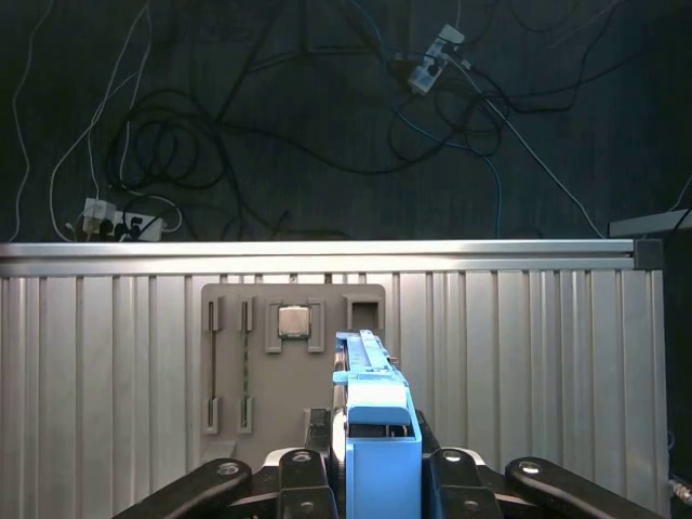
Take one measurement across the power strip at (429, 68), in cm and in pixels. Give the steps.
True size ≈ 24.5 cm
Opposite edges: (414, 92), (456, 30)
Apparent size = √((456 − 414)² + (92 − 30)²) = 75 px
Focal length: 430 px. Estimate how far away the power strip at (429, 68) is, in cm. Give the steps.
Distance from the camera = focal length × true size ÷ apparent size = 430 × 24.5 ÷ 75 = 140.5 cm
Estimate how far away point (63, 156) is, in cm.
128.5
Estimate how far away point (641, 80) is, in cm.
139.1
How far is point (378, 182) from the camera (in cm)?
133.9
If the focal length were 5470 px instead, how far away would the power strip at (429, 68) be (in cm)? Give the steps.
Distance from the camera = focal length × true size ÷ apparent size = 5470 × 24.5 ÷ 75 = 1786.9 cm
